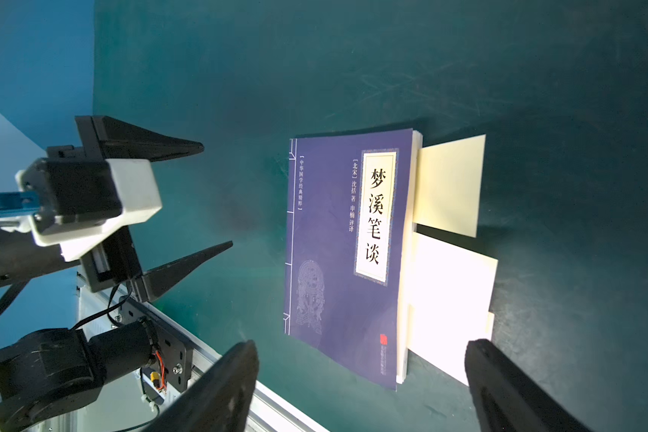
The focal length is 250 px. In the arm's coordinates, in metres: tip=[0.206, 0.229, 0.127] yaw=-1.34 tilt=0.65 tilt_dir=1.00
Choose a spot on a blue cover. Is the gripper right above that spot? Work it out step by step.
Blue cover: pixel (339, 314)
Spot straight below the gripper: (426, 287)
Error right in the picture ~ -0.079 m
Error up in the picture ~ -0.033 m
Picture right, in the arm's axes = (cos(yaw), sin(yaw)) = (cos(-1.34), sin(-1.34)) = (0.229, -0.973)
Picture up, in the arm's axes = (-sin(yaw), cos(yaw)) = (0.973, 0.229)
Move = error right * picture right + error up * picture up = -0.079 * (0.229, -0.973) + (-0.033) * (0.973, 0.229) = (-0.050, 0.069) m
Target = tip + move = (0.206, 0.229) + (-0.050, 0.069) = (0.156, 0.298) m
Length of the move = sqrt((-0.050)**2 + 0.069**2) = 0.085 m
Lined up (within 0.02 m)? 0.085 >= 0.02, so no
